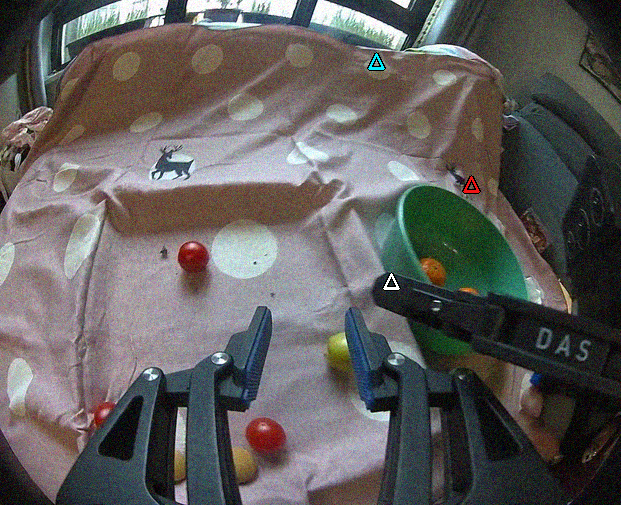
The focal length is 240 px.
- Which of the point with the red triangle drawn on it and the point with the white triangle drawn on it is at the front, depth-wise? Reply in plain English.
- Of the two, the point with the red triangle drawn on it and the point with the white triangle drawn on it, the one nearest the camera is the point with the white triangle drawn on it.
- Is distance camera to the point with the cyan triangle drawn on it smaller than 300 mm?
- no
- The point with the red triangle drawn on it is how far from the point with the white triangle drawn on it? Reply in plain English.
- distance from the point with the white triangle drawn on it to the point with the red triangle drawn on it is roughly 550 mm
